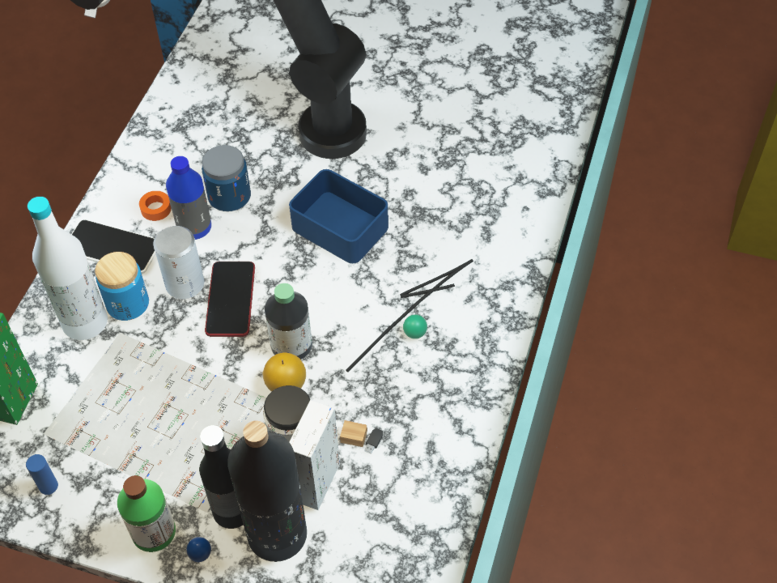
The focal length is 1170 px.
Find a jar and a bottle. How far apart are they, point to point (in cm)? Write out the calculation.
Jar: pixel (226, 178), depth: about 199.5 cm
Bottle: pixel (188, 197), depth: about 194.3 cm
Gap across the image: about 6.7 cm
Depth gap = 199.5 - 194.3 = 5.2 cm
Straight-line distance = sqrt(gap across the image^2 + depth gap^2) = sqrt(6.7^2 + 5.2^2) = 8.5 cm
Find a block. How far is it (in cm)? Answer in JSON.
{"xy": [354, 433], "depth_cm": 178.6}
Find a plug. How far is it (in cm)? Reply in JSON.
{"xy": [373, 440], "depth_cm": 179.3}
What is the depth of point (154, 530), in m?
1.649
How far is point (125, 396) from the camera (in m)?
1.852
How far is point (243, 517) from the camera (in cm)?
160.9
